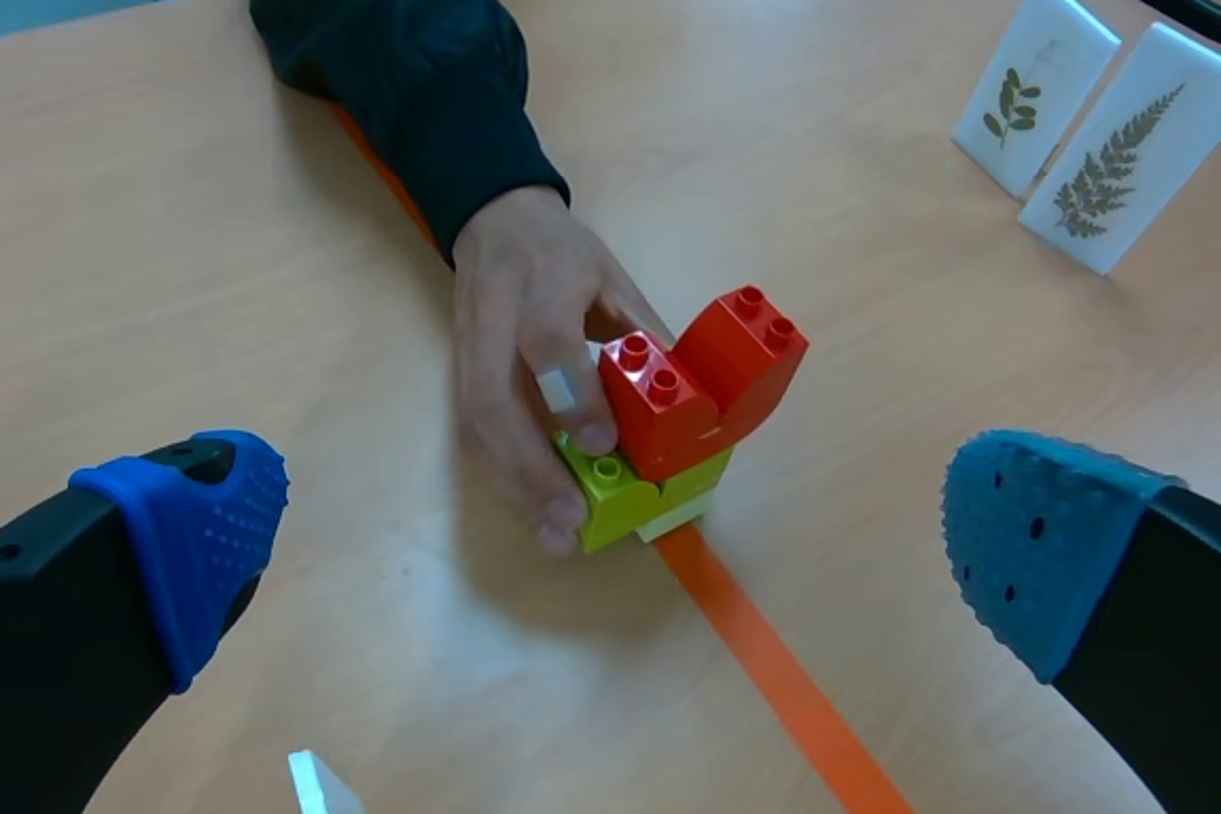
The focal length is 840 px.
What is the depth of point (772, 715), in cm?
29.9
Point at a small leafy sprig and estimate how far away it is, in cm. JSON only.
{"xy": [1096, 191], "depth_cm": 42.3}
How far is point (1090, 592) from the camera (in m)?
0.086
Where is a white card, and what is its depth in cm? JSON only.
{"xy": [1054, 54], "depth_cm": 42.9}
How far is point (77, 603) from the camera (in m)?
0.078
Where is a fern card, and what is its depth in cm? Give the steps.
Pixel: (1152, 128)
Endpoints: (1089, 117), (1182, 183)
Apparent size = sqrt((1182 - 1089)^2 + (183 - 117)^2) = 114 px
Actual size ≈ 5.3 cm
Depth = focal length * actual size / apparent size = 840 * 5.3 / 114 = 39.1 cm
